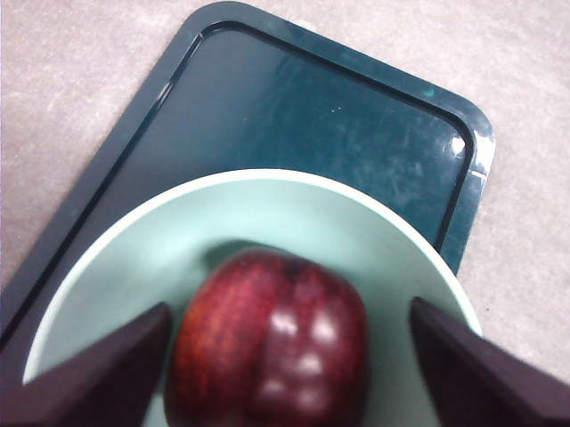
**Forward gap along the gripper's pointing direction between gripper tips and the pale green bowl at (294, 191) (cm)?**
1.8

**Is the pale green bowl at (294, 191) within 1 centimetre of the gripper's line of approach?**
no

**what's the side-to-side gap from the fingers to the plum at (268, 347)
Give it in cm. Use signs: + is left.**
+0.7

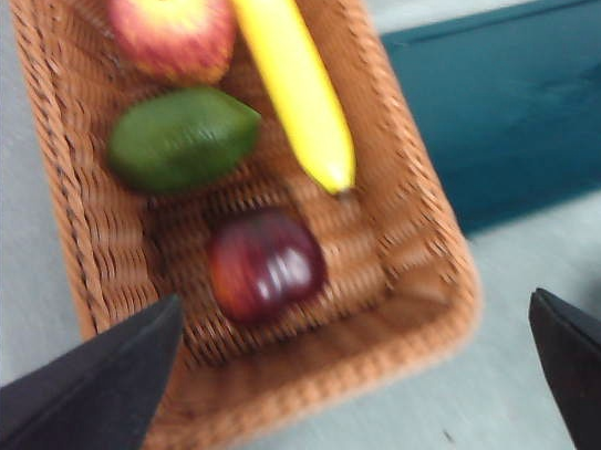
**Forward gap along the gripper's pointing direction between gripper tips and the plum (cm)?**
12.0

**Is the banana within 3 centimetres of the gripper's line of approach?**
no

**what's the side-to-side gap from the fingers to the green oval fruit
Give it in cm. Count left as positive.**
+9.7

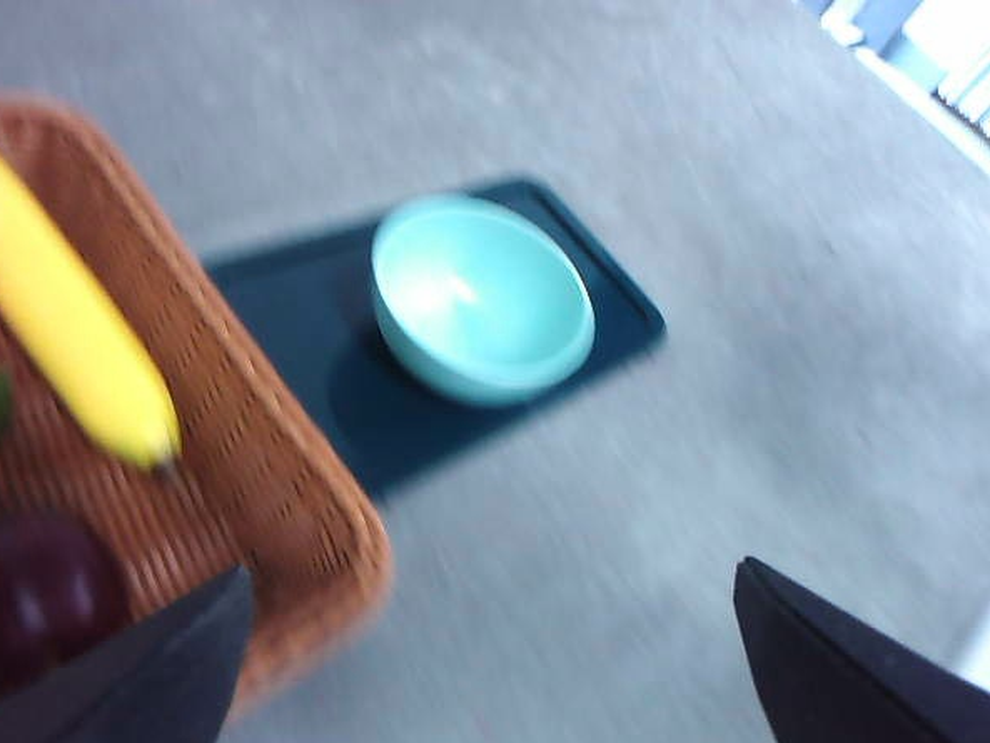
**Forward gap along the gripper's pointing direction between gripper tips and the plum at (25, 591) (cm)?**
9.8

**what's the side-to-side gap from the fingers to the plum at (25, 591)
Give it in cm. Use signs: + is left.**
+14.9

